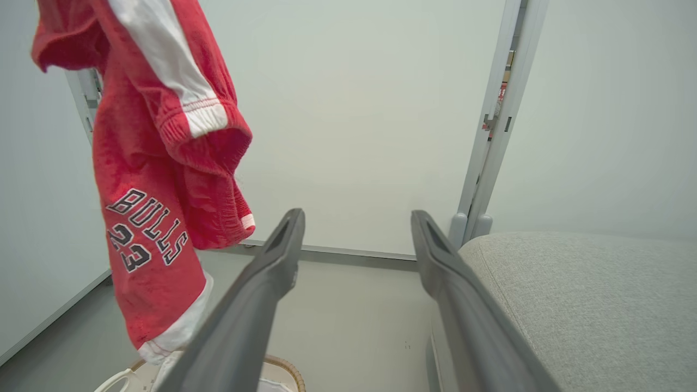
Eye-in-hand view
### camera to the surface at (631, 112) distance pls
0.583m.

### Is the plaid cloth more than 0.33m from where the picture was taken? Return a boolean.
This photo doesn't show any plaid cloth.

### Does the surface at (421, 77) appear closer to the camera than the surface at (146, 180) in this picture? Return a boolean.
False

